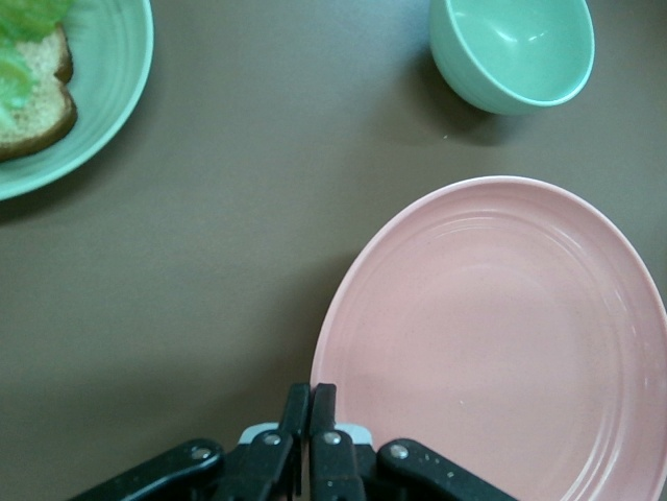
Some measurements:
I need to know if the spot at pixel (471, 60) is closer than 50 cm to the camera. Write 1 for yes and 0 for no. 1
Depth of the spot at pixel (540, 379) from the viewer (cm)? 21.4 cm.
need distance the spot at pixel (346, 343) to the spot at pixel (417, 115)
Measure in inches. 7.9 in.
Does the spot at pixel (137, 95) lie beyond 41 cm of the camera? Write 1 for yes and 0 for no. 0
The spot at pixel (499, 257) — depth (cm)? 19.8 cm.
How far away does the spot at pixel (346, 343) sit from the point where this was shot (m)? 0.175 m.
